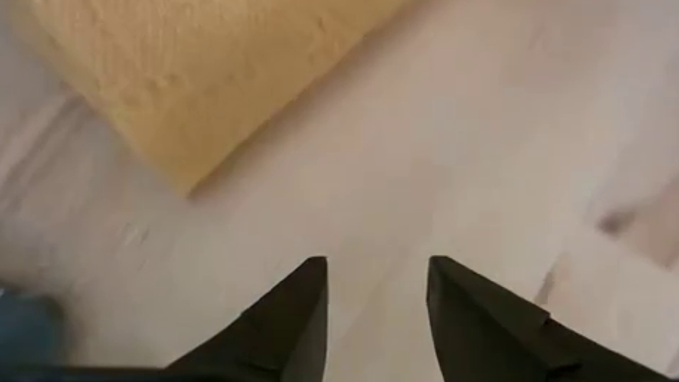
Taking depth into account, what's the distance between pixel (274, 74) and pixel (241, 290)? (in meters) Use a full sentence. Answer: The vector from pixel (274, 74) to pixel (241, 290) has a length of 0.076 meters.
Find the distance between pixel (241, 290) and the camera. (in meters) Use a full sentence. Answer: Measured from the camera, pixel (241, 290) is 0.153 meters away.
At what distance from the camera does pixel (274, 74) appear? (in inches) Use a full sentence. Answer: Along the camera's viewing axis, pixel (274, 74) is 6.5 inches out.
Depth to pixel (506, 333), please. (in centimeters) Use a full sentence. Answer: The z-distance from the camera to pixel (506, 333) is 6.9 centimeters.
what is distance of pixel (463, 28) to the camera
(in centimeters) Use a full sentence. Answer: Measured from the camera, pixel (463, 28) is 17.5 centimeters away.
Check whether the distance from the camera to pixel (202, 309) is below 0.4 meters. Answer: Yep.
